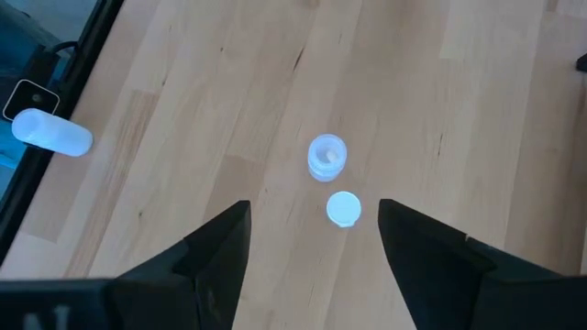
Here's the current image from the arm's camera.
> Work out how far left or right the small bottle @ x=41, y=128 is from the claw. Use millimeters. Tell me briefly.
About 244 millimeters left, I think.
> the depth at the small bottle @ x=41, y=128? Use millimeters. Answer in a sentence.
The small bottle @ x=41, y=128 sits about 272 millimeters away.
